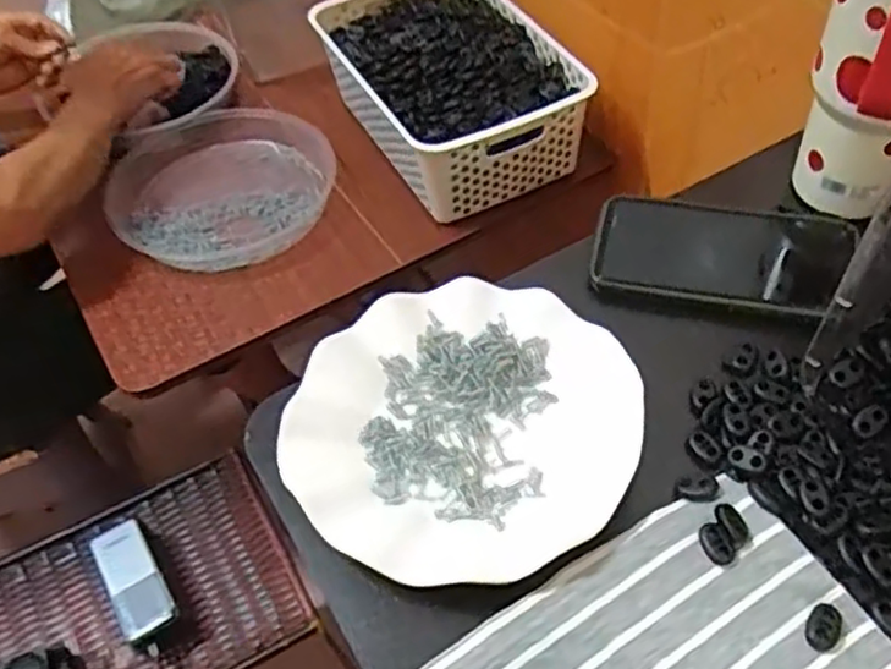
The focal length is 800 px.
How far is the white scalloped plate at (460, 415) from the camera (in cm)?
43.3
